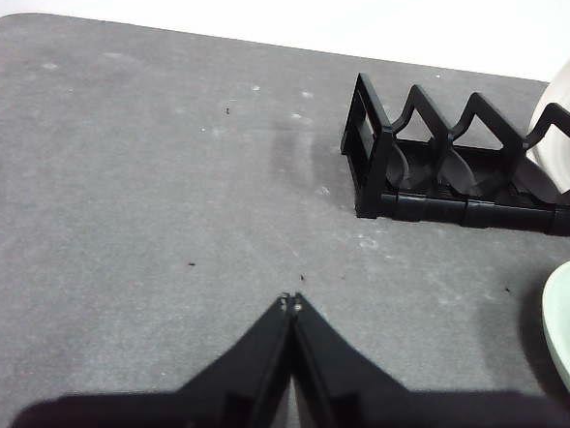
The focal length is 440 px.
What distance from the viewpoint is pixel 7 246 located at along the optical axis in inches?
11.28

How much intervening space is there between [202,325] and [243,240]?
8.1cm

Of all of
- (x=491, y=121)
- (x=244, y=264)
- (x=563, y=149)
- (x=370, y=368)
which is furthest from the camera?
(x=563, y=149)

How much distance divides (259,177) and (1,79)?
0.317 metres

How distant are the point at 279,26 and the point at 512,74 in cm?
40.5

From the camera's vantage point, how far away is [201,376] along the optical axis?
0.277ft

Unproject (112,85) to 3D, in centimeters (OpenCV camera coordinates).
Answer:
(-19.5, -14.5, 50.5)

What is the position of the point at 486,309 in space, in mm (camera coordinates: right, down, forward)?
(135, 64, 294)

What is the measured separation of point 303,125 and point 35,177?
0.872ft

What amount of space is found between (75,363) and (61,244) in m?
0.096

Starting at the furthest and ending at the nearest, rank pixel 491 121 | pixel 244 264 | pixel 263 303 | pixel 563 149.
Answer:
pixel 563 149 > pixel 491 121 > pixel 244 264 > pixel 263 303

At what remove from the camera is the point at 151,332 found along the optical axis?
0.247 metres

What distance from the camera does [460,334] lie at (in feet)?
0.899

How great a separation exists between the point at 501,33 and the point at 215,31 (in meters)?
0.463

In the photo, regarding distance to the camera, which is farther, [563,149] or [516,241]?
[563,149]

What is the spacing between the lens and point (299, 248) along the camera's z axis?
32.1cm

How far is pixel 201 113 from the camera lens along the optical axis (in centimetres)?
47.6

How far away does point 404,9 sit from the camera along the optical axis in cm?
69.5

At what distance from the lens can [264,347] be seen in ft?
0.312

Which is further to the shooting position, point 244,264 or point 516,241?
point 516,241

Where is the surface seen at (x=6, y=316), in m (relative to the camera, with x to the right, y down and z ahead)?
(-0.154, 0.056, 0.245)

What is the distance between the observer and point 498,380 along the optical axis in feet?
0.820
